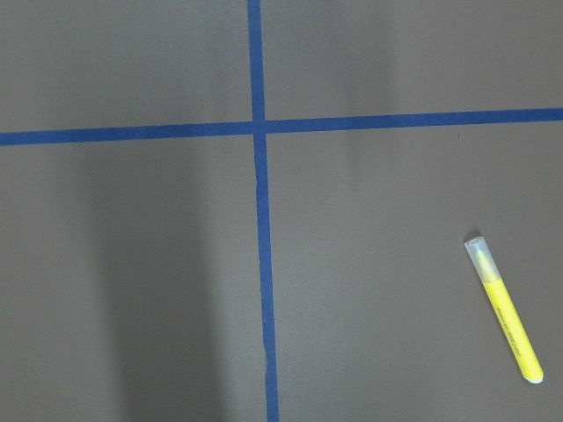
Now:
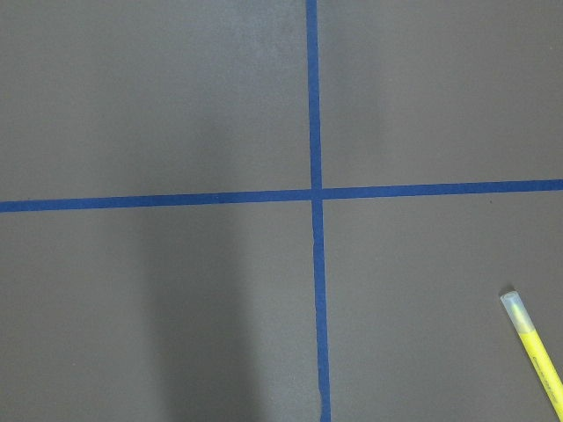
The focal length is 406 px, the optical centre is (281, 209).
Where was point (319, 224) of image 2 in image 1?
[262, 162]
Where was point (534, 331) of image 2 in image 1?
[500, 280]
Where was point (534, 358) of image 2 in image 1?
[498, 309]
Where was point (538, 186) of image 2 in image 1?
[512, 118]
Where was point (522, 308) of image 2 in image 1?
[488, 255]
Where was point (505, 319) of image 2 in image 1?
[469, 267]
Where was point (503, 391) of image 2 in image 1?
[464, 344]
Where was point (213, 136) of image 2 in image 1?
[135, 58]
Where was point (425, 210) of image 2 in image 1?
[383, 146]
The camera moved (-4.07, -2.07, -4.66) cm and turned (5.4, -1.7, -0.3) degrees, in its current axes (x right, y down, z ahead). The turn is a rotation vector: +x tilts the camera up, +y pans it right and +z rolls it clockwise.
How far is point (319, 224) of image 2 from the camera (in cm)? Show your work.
In image 1: (262, 162)
Lens distortion: small
With the camera's turn undone = (262, 162) rotated by (-5.4, 1.7, 0.3) degrees = (274, 200)
Shift in x = 274 - 319 = -45 px
Pixels from centre = 274 - 281 = -7 px
Depth = (focal length × move right - pixels from centre × move ahead) / shift = (406 × (-4.07) - (-7) × (-4.66)) / (-45) = (-1652.42 - 32.62) / (-45) = -1685.04 / (-45) = 37.4 cm
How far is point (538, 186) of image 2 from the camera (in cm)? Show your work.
In image 1: (512, 118)
Lens distortion: small
With the camera's turn undone = (512, 118) rotated by (-5.4, 1.7, 0.3) degrees = (525, 157)
Shift in y = 157 - 186 = -29 px
Pixels from centre = 157 - 209 = -52 px
Depth = (focal length × move down - pixels from centre × move ahead) / shift = (406 × (-2.07) - (-52) × (-4.66)) / (-29) = (-840.42 - 242.32) / (-29) = -1082.74 / (-29) = 37.3 cm
